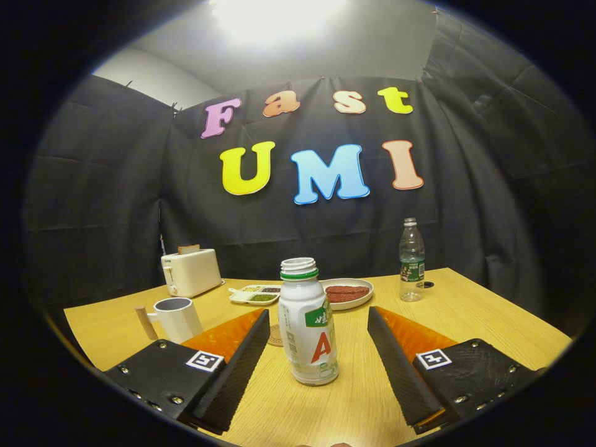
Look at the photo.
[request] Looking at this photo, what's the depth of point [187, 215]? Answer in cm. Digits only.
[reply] 105.3
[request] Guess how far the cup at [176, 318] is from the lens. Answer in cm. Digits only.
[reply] 25.2
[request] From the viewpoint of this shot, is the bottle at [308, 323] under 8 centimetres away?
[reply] Nope.
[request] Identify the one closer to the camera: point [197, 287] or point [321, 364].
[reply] point [321, 364]
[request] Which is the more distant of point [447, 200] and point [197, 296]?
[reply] point [447, 200]
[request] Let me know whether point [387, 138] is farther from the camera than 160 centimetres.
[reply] Nope.
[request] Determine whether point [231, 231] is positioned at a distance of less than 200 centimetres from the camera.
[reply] Yep.
